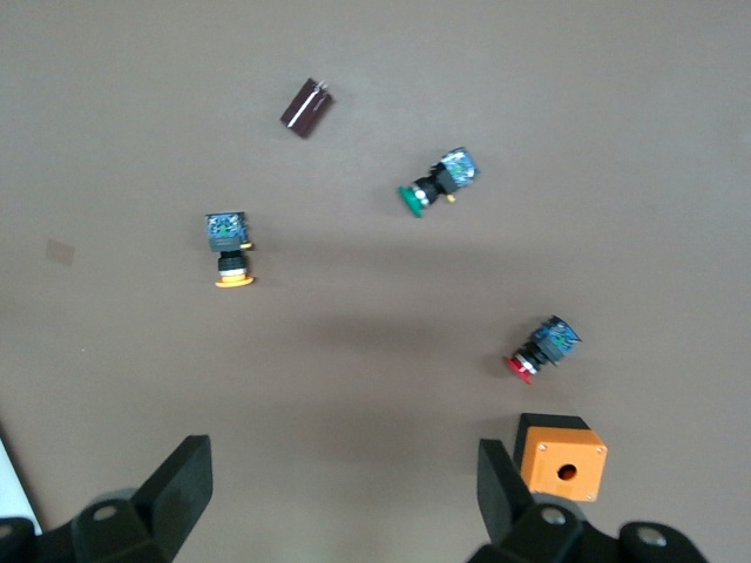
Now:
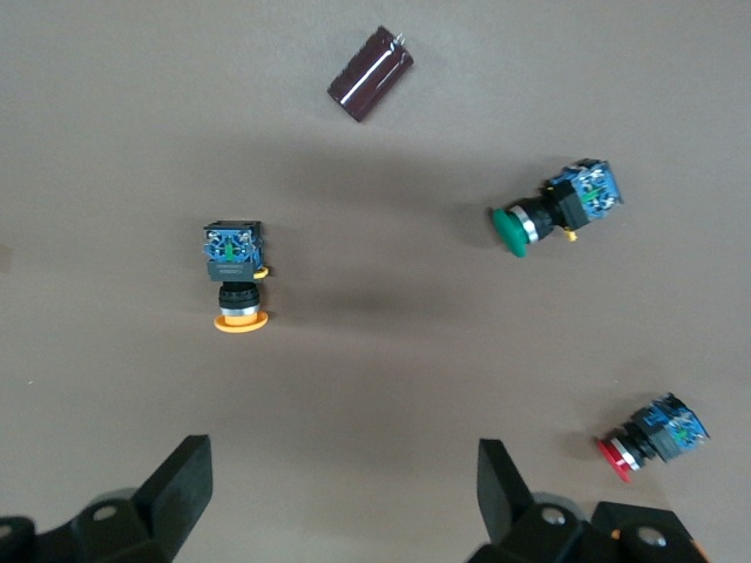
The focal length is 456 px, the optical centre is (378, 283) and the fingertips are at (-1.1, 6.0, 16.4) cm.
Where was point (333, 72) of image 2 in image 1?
[283, 108]
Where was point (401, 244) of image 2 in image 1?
[341, 218]
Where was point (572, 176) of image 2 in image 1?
[444, 158]
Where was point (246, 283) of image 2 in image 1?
[236, 251]
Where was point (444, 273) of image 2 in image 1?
[373, 236]
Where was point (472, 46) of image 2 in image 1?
[371, 85]
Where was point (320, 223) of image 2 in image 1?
[285, 209]
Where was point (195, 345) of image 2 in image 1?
[202, 305]
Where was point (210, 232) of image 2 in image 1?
[210, 218]
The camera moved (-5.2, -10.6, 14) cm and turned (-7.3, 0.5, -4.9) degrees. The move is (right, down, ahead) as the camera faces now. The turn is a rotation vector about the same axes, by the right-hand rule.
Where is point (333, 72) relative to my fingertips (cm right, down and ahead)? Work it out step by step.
Same point in image 1: (283, 108)
Lens distortion: small
With the camera's turn undone = (283, 108) rotated by (7.3, -0.5, 4.9) degrees = (292, 29)
Shift in y = 29 - 72 = -43 px
Pixels from centre = 29 - 283 = -254 px
Depth = (focal length × move down - pixels from centre × move ahead) / shift = (456 × (-10.6) - (-254) × 14) / (-43) = (-4833.6 - (-3556)) / (-43) = -1277.6 / (-43) = 29.7 cm
Right of the camera ≈ -2.9 cm
Down from the camera ≈ -13.9 cm
From the fingertips = (right, down, depth) - fingertips = (-2.9, -13.9, 29.7) - (-1.1, 6.0, 16.4) = (-1.8, -19.9, 13.3) cm
Would closing now pinch that exact spot? no
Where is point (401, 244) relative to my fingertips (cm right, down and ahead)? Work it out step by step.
Same point in image 1: (341, 218)
Lens distortion: small
With the camera's turn undone = (341, 218) rotated by (7.3, -0.5, 4.9) degrees = (344, 154)
Shift in y = 154 - 244 = -90 px
Pixels from centre = 154 - 283 = -129 px
Depth = (focal length × move down - pixels from centre × move ahead) / shift = (456 × (-10.6) - (-129) × 14) / (-90) = (-4833.6 - (-1806)) / (-90) = -3027.6 / (-90) = 33.6 cm
Right of the camera = (x - centre x) × depth / focal length = (401 - 378) × 33.6 / 456 = 1.7 cm
Down from the camera = (y - centre y) × depth / focal length = (244 - 283) × 33.6 / 456 = -2.9 cm
From the fingertips = (right, down, depth) - fingertips = (1.7, -2.9, 33.6) - (-1.1, 6.0, 16.4) = (2.8, -8.9, 17.2) cm
Would closing now pinch that exact spot? no
